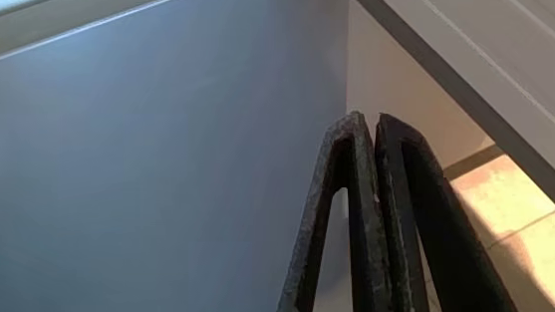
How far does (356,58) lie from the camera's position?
0.825m

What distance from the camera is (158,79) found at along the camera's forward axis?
2.246 feet

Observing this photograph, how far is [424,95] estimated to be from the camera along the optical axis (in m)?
0.997

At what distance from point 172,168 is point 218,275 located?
0.279 meters

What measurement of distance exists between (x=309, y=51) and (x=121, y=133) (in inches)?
9.32

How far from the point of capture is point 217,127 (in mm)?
773

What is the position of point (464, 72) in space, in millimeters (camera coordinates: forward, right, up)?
(449, 134, 60)

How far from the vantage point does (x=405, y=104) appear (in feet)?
3.196

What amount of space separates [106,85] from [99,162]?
0.351ft

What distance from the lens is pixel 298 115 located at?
83.1 centimetres

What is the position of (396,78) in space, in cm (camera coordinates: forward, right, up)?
(91.0, 17.0, 11.2)

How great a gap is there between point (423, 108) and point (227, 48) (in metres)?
0.432

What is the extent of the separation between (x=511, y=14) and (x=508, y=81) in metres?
0.048

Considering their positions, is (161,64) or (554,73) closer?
(554,73)

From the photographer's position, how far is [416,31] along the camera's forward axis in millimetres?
486

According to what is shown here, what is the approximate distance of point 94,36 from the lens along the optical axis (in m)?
0.613

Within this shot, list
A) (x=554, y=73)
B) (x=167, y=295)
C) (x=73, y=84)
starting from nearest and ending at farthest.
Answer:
(x=554, y=73) → (x=73, y=84) → (x=167, y=295)

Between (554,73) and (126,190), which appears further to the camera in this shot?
(126,190)

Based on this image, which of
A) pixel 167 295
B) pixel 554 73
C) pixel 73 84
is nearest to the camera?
pixel 554 73

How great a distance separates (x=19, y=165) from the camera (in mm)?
674

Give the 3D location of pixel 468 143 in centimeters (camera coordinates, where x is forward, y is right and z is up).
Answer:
(121.9, 37.0, 2.5)

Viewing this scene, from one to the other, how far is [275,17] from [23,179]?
31.8 cm
